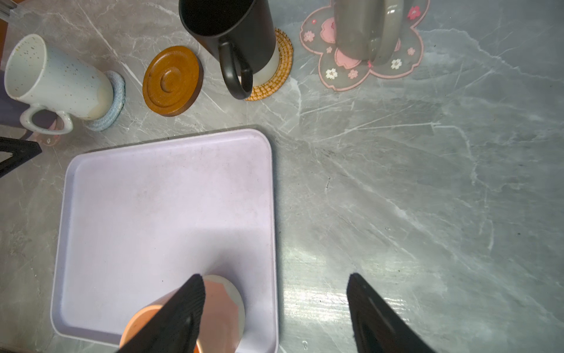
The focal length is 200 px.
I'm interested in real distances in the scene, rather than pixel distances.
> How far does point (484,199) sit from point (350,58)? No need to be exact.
8 in
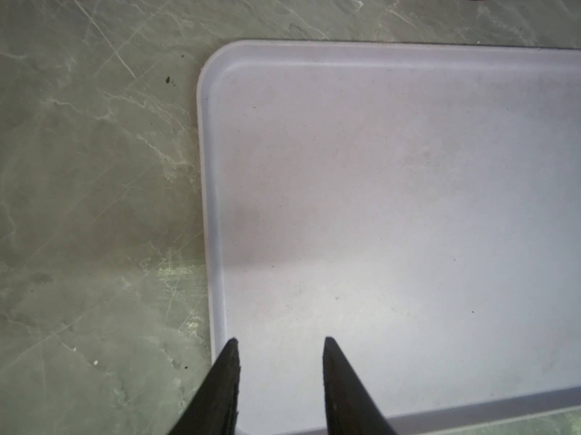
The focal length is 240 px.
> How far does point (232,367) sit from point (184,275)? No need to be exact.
4 in
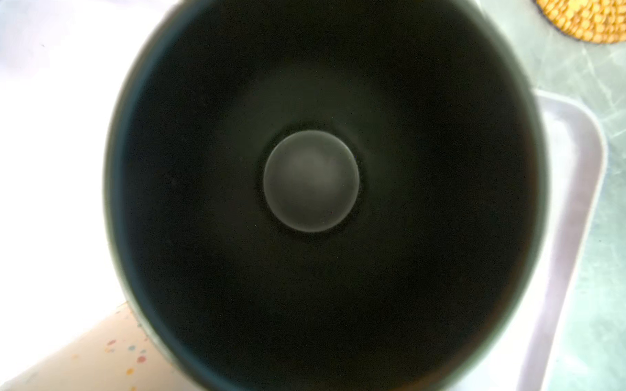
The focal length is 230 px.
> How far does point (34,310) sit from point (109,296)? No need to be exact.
2 in
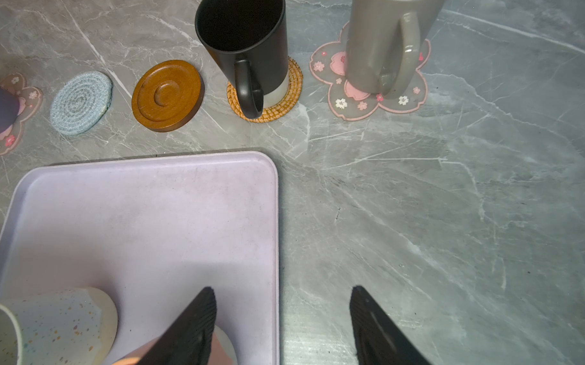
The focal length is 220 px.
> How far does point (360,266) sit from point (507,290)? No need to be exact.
5 in
